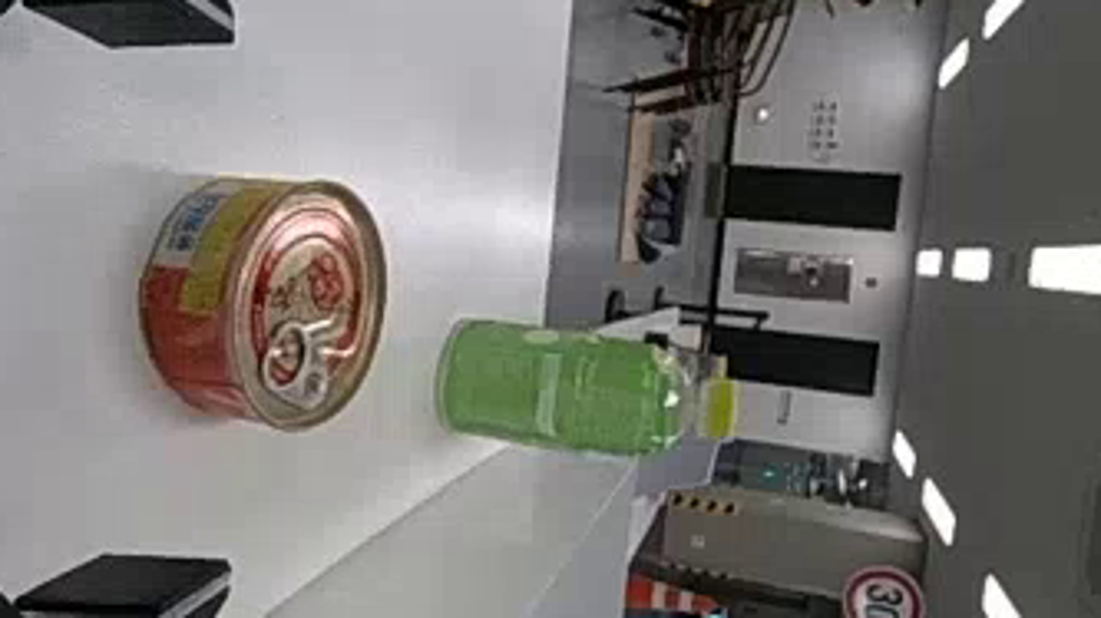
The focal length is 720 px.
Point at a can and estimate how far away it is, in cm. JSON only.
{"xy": [262, 305], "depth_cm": 19.6}
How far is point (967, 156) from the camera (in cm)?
764.4
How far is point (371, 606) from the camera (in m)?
0.27
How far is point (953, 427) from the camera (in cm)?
698.3
